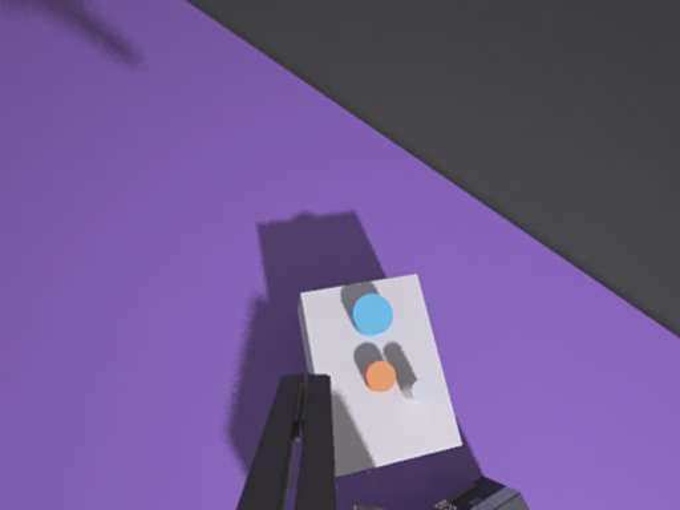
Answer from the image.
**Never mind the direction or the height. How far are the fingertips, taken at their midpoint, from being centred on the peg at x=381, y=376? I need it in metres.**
Approx. 0.06 m.

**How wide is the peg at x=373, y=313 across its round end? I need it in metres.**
Approx. 0.03 m.

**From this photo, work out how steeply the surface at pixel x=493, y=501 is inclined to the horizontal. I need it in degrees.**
Approx. 89 degrees.

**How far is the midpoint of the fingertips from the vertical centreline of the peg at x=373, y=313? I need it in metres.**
Approx. 0.07 m.

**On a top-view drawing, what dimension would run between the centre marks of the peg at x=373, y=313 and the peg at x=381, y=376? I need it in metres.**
Approx. 0.04 m.

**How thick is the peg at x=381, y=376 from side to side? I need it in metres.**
Approx. 0.02 m.

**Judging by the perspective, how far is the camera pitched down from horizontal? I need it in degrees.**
Approx. 70 degrees.

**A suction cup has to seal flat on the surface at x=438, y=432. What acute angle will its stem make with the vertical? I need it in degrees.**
Approx. 0 degrees.

